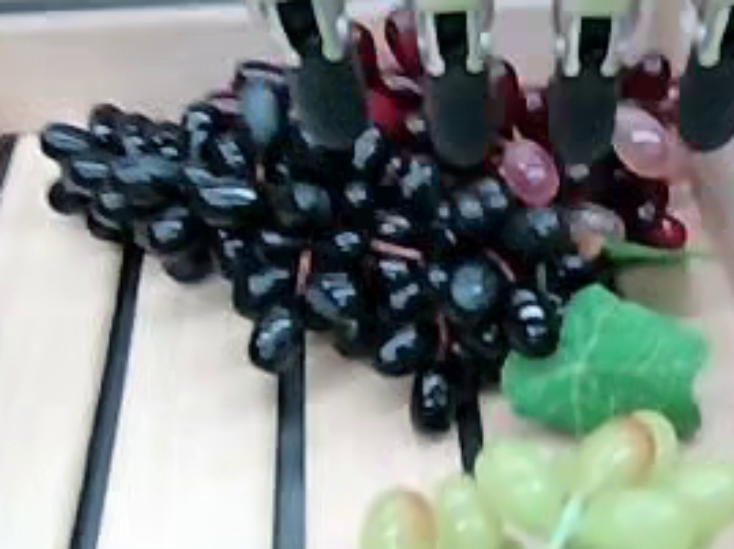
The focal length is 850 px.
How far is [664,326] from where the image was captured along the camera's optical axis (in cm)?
28.3

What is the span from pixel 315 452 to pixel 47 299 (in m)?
0.139

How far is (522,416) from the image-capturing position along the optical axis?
12.15 inches

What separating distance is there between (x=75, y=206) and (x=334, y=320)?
0.142m

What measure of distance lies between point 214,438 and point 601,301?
0.155 meters

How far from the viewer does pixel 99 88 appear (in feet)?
1.469

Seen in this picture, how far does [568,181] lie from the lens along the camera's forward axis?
0.348m

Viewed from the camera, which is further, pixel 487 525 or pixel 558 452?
pixel 558 452

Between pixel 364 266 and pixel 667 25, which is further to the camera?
pixel 667 25

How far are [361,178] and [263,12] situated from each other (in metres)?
0.225

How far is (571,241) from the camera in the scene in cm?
31.4

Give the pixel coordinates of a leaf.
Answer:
[607, 361]

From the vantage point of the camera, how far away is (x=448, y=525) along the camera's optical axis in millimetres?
223

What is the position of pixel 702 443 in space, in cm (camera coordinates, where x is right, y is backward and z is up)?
(12.8, -30.7, -6.4)

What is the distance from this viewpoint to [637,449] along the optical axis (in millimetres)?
224

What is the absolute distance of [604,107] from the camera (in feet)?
0.465

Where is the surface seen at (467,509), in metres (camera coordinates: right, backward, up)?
(0.027, -0.226, -0.064)

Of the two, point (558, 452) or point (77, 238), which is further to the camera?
point (77, 238)
